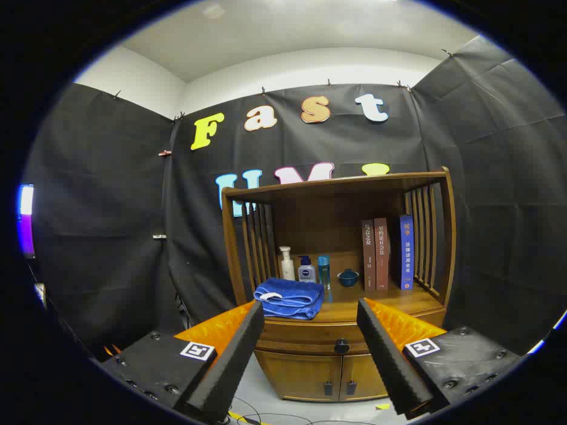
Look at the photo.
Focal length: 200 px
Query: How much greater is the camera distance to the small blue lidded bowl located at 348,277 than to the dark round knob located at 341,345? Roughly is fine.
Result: Approx. 25 cm
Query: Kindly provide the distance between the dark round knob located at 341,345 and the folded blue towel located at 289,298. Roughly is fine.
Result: Approx. 20 cm
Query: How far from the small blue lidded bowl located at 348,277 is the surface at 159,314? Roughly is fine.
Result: Approx. 130 cm
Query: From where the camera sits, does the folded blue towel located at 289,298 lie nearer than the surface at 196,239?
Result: Yes
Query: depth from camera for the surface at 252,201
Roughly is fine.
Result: Approx. 63 cm
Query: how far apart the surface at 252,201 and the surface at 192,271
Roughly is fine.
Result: Approx. 97 cm
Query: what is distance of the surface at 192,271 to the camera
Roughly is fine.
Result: Approx. 125 cm
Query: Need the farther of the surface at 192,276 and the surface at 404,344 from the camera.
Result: The surface at 192,276
